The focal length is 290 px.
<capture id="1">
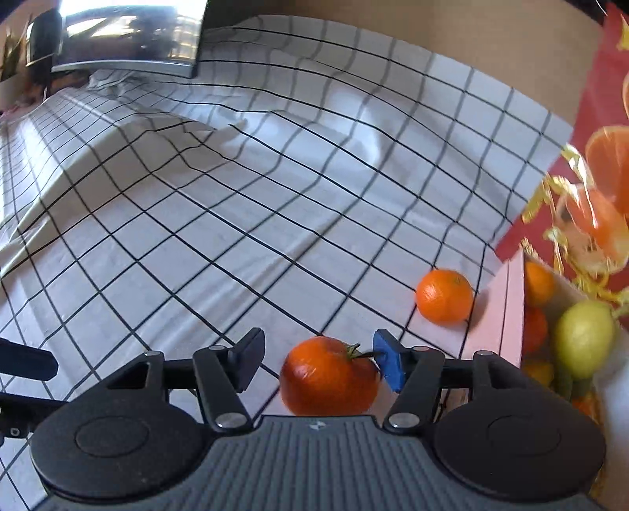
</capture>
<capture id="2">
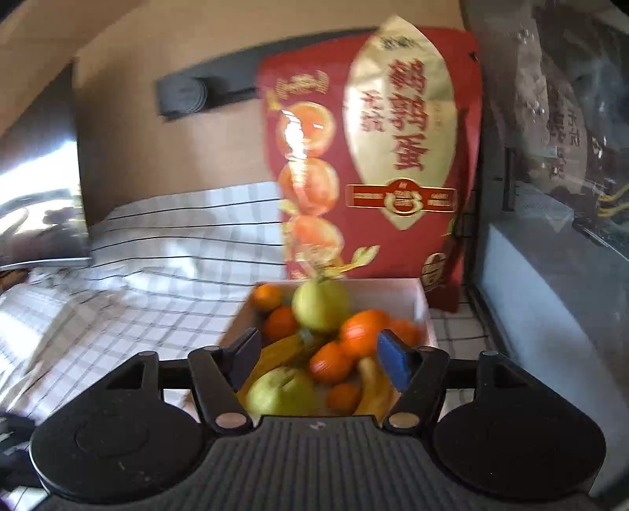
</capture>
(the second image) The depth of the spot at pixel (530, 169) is 0.266 meters.
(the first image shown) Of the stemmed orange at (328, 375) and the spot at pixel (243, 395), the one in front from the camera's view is the stemmed orange at (328, 375).
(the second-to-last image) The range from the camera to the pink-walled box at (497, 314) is 0.166 meters.
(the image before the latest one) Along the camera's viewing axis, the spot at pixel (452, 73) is 0.240 meters out.
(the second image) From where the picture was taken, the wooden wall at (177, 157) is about 0.460 meters away.
